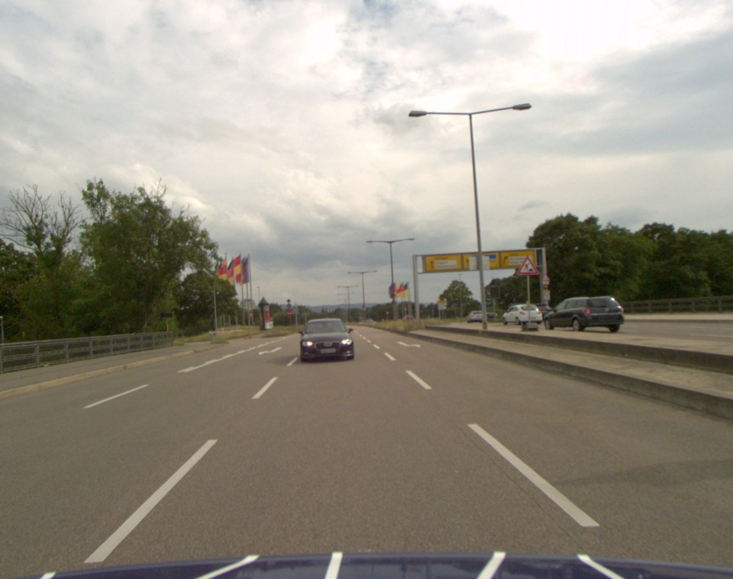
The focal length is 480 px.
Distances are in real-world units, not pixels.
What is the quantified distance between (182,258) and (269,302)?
43.5 meters

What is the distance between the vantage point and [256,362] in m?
17.8

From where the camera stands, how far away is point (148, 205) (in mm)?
27346

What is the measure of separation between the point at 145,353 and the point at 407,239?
36835 mm

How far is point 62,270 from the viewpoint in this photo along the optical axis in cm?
2928

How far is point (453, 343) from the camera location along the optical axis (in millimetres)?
20979

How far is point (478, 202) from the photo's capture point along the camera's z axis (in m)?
22.4

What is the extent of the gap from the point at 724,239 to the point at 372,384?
7994 centimetres

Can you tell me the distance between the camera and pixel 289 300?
6015 cm

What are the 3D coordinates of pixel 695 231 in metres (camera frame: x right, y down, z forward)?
(47.42, -8.30, 73.39)

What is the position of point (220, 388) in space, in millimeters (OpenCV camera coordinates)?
(-3591, 2409, 11327)

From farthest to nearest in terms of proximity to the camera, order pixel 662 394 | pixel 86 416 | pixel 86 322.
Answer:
pixel 86 322
pixel 86 416
pixel 662 394

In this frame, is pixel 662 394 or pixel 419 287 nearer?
pixel 662 394

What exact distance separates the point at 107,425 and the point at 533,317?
97.8 ft

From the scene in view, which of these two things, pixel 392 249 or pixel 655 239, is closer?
pixel 392 249

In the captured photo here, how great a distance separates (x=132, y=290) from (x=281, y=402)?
2811 centimetres

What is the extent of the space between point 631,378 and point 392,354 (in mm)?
10153

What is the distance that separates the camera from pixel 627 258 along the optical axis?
201 feet

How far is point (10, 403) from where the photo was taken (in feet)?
35.3

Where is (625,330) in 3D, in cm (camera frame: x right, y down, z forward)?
(995, 161, 1921)

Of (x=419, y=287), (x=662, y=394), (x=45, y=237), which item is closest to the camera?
(x=662, y=394)

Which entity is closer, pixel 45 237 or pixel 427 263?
pixel 45 237

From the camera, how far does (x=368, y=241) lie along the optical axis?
57.0 meters
